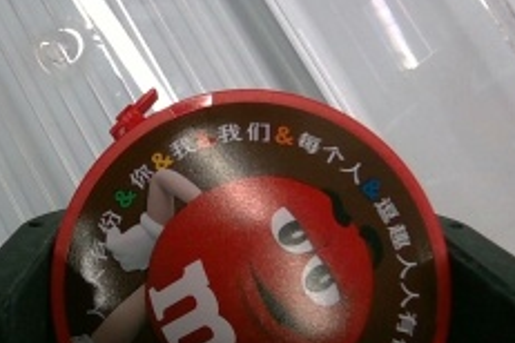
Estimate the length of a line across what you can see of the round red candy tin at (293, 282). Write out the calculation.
Real span: about 5.6 cm
Edges: (54, 282), (447, 282)
Span in pixels = 447 - 54 = 393 px
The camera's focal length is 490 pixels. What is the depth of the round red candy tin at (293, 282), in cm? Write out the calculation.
Depth = focal length * real span / span in pixels = 490 * 5.6 / 393 = 7.0 cm
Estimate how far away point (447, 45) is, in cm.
17.6
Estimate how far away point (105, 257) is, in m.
0.07
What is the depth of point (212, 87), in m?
0.17
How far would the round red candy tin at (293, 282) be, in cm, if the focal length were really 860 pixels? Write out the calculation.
Depth = focal length * real span / span in pixels = 860 * 5.6 / 393 = 12.3 cm
